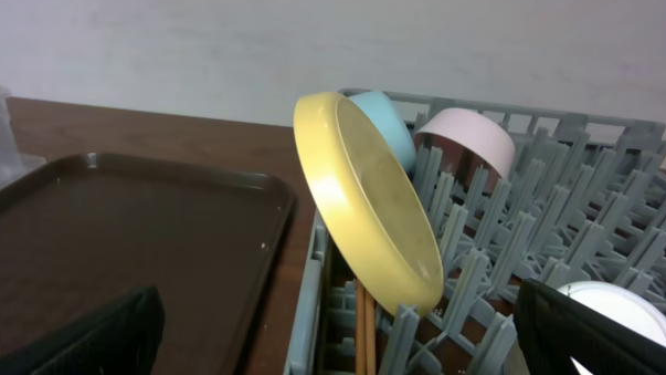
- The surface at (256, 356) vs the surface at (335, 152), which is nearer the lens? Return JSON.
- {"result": "surface at (335, 152)"}
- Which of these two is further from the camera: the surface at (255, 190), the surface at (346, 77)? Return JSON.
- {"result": "surface at (346, 77)"}
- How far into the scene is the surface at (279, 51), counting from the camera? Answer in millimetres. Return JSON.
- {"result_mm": 546}
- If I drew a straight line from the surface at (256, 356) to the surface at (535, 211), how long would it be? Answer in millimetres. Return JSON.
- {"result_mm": 339}
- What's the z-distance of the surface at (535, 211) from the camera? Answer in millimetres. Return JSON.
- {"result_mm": 412}
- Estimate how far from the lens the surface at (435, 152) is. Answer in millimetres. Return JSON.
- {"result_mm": 370}
